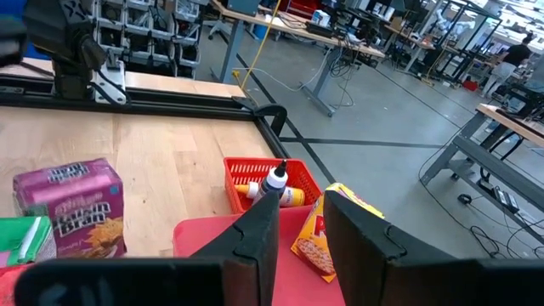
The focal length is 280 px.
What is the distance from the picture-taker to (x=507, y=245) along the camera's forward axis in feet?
6.939

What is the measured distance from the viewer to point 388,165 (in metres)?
2.508

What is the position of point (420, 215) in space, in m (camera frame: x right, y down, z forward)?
(1.104, 0.460, 2.063)

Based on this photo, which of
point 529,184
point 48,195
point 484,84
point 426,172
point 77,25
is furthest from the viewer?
point 484,84

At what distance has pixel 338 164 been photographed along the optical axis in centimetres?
223.0

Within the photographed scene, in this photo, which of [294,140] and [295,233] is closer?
[295,233]

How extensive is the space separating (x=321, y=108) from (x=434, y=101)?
2953 millimetres

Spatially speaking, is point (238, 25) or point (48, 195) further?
point (238, 25)

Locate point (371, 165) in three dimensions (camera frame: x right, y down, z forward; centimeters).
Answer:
(84.9, 9.7, 239.7)

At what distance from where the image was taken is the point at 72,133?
1.468 ft

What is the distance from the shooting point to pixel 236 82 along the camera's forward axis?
2824 mm

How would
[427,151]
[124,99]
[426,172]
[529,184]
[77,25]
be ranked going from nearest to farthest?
[77,25]
[124,99]
[529,184]
[426,172]
[427,151]

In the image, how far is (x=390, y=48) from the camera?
551.6cm

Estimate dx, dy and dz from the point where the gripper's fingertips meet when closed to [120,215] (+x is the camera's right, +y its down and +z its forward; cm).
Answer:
(-16.5, 4.4, 16.9)

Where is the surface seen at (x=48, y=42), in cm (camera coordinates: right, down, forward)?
(-33.3, -16.4, 40.4)

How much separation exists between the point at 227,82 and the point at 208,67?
0.353m

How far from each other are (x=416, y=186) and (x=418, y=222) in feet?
1.544

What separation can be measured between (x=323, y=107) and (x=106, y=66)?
2593 mm

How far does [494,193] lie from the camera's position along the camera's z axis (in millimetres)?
2164

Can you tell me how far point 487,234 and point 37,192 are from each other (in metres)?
2.747

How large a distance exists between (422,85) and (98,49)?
5957 millimetres

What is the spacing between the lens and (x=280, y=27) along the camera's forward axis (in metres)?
2.082

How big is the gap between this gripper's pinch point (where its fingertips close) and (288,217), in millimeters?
304

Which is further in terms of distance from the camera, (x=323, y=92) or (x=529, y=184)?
(x=323, y=92)

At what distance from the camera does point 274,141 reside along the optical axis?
1.976 ft

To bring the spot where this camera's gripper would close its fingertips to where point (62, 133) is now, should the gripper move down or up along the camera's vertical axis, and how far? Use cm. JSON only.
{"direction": "up", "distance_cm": 5.2}

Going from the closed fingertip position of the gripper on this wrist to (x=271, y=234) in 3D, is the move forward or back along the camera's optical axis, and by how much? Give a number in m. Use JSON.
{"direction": "back", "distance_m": 0.033}
